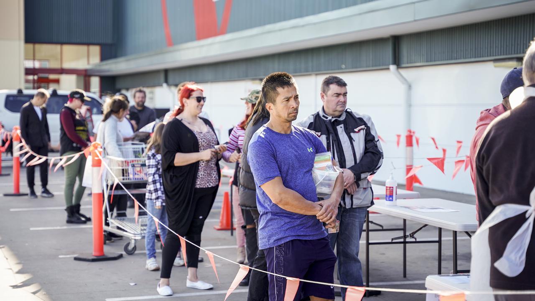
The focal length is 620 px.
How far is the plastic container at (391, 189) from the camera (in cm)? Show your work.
Edges: (391, 173), (391, 205)
Physical size ≈ 30.7 cm
Size in pixels = 205 - 173 = 32 px
Distance = focal length * physical size / size in pixels = 620 * 30.7 / 32 = 594.8 cm
